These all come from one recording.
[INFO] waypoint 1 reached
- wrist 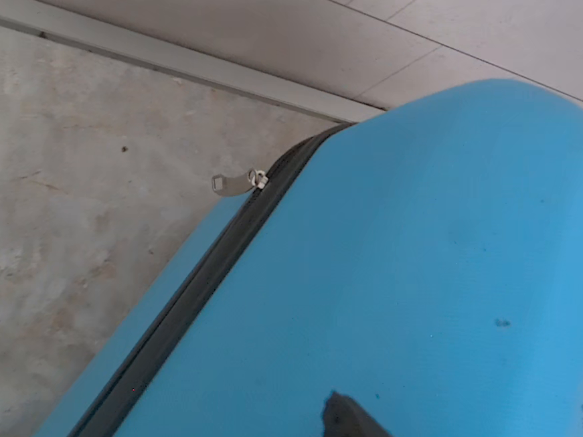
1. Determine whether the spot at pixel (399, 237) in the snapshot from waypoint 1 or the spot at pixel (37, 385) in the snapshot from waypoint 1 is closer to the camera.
The spot at pixel (399, 237) in the snapshot from waypoint 1
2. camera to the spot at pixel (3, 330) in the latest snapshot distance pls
22.4 centimeters
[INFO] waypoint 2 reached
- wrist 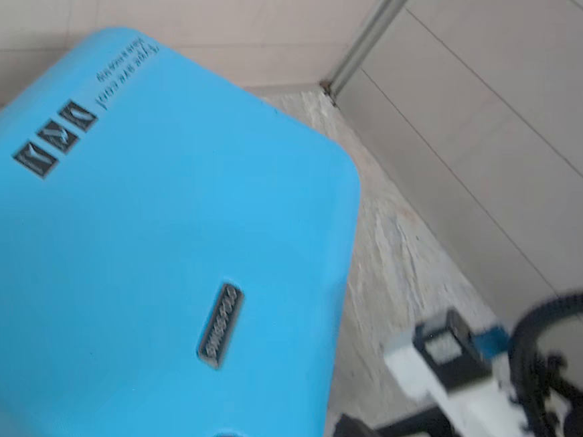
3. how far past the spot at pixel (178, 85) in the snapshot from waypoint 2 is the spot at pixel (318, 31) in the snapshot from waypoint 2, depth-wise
44.2 centimeters
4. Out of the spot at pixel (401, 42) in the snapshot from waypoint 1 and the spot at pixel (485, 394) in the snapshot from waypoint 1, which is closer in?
The spot at pixel (485, 394) in the snapshot from waypoint 1
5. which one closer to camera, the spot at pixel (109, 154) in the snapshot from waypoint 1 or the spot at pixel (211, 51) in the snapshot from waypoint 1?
The spot at pixel (109, 154) in the snapshot from waypoint 1
